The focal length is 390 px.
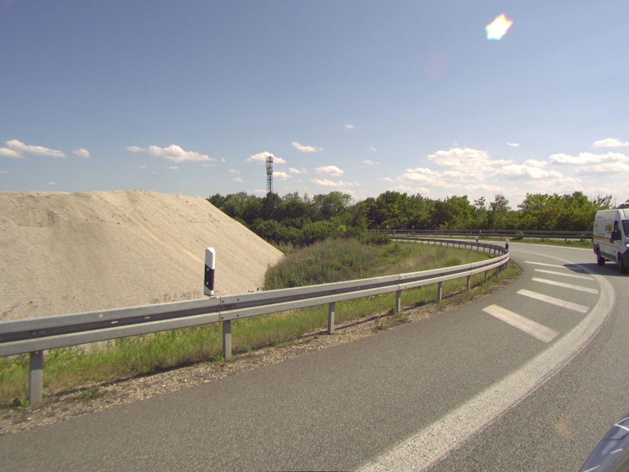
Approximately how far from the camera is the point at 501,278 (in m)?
13.3

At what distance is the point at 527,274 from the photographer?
14771 mm

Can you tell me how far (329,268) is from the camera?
36.4m

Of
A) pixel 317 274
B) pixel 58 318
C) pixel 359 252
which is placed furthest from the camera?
pixel 359 252

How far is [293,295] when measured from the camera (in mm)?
34772

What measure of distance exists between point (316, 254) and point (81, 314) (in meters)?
23.1

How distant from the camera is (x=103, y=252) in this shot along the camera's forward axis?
26.5 metres

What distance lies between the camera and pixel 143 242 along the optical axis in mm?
29896

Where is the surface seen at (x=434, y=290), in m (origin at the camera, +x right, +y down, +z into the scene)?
(3.25, 1.41, 10.54)

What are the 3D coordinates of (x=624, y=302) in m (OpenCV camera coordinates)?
(6.72, 1.39, 8.50)

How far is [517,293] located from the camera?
9.81 metres

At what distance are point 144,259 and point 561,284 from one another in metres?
25.5

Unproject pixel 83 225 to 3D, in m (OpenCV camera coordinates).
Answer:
(-16.44, -0.72, 27.73)

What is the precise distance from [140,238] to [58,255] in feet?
20.4

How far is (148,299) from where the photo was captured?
982 inches

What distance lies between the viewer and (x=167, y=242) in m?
32.7

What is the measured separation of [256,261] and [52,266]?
22894 mm

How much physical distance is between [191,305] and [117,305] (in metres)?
4.73

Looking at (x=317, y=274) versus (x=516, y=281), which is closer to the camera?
(x=516, y=281)

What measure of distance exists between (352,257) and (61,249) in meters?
24.5

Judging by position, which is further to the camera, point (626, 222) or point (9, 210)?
point (9, 210)

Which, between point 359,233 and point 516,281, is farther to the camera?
point 359,233

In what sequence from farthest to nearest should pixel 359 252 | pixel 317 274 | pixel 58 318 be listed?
1. pixel 359 252
2. pixel 317 274
3. pixel 58 318
